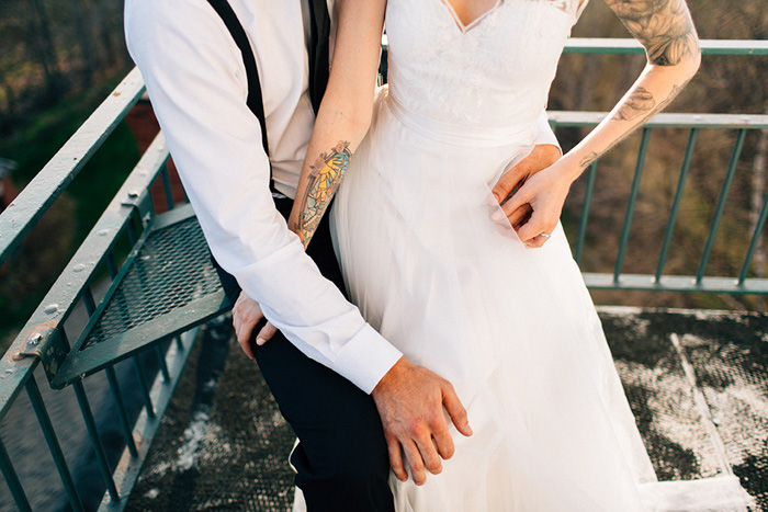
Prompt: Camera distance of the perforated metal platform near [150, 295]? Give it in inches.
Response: 65 in

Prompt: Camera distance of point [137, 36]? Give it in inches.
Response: 49 in

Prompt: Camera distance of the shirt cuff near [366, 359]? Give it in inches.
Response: 51 in

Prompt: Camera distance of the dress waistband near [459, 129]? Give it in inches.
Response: 55 in

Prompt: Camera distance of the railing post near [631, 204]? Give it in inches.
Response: 84 in

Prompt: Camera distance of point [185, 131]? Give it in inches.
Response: 50 in

